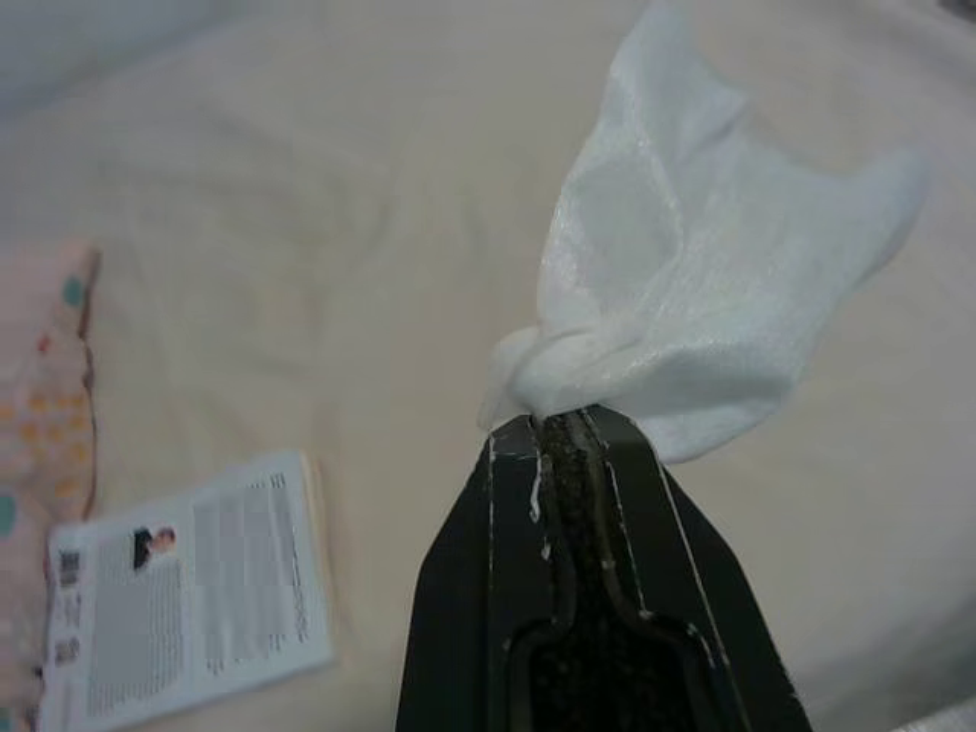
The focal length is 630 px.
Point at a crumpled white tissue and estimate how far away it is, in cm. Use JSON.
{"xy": [715, 260], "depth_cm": 11.6}
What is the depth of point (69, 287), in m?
0.547
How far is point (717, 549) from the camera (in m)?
0.067
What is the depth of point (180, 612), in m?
0.401
